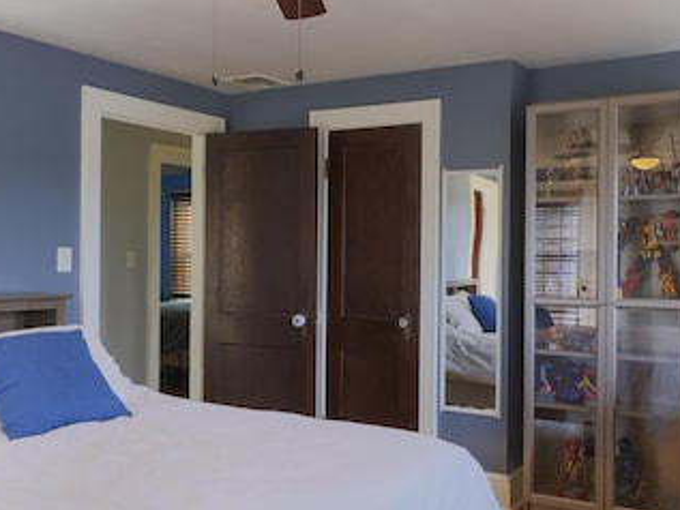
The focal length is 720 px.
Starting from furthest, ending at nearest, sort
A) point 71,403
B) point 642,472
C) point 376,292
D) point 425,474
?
point 376,292 → point 642,472 → point 71,403 → point 425,474

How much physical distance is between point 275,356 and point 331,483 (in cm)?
240

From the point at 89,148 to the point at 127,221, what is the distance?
4.64 ft

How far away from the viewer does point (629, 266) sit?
133 inches

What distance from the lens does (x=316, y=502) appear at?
1.78 metres

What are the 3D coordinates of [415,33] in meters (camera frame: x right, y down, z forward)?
(0.36, -1.03, 3.32)

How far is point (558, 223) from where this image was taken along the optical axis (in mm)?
3542

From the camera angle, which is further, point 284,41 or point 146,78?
point 146,78

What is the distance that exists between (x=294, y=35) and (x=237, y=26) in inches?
10.6

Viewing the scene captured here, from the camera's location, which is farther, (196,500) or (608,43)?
(608,43)

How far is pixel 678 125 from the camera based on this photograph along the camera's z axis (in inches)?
128

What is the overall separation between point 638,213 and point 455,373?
1281 mm

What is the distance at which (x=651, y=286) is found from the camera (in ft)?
11.0

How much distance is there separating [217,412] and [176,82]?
237cm

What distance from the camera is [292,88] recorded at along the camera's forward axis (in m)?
4.48

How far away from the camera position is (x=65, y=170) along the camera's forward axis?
12.4ft

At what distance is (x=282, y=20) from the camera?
10.6ft

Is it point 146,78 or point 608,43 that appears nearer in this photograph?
point 608,43

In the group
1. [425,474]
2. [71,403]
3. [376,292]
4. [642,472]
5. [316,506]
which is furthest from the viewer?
[376,292]

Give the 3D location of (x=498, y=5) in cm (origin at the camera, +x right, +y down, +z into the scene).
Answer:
(66, -103, 291)

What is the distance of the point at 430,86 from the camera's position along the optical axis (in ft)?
12.9

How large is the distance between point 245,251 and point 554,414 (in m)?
2.04

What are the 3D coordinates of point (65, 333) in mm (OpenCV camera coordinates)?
(-1086, 316, 3004)
